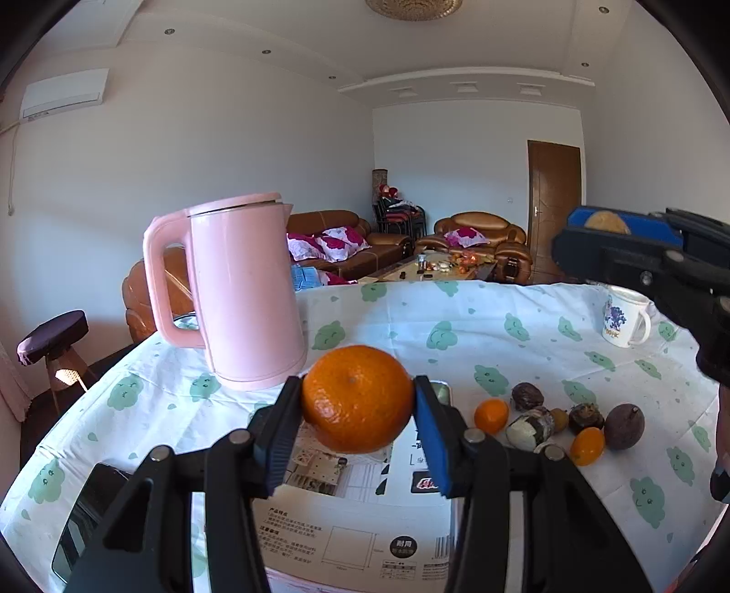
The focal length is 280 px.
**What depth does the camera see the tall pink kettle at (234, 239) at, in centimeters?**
26.8 centimeters.

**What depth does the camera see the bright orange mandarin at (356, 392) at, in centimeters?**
9.8 centimeters.

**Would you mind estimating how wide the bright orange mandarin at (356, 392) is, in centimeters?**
4.3 centimeters.

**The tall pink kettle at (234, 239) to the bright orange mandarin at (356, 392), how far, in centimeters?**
23.8 centimeters.

